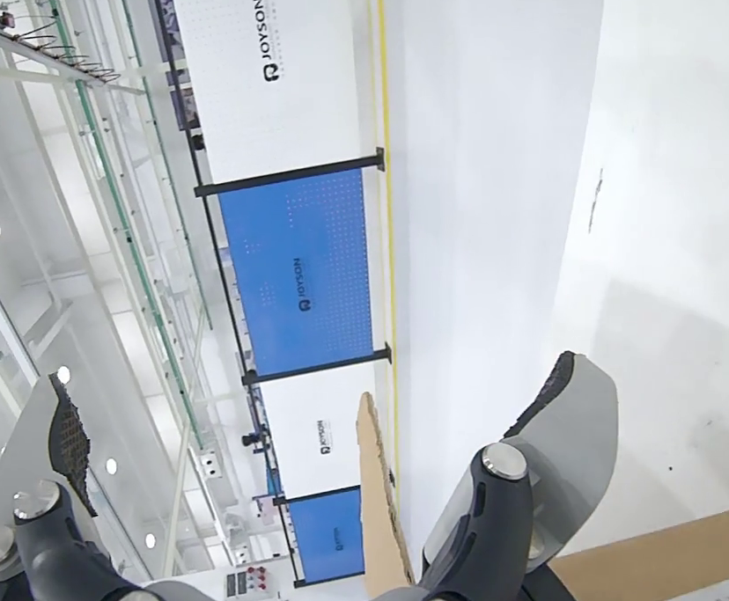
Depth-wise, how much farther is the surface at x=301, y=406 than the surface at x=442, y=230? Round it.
1.2 metres
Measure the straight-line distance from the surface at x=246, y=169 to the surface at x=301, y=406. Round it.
1.8 metres
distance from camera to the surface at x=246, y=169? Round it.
2.6 metres
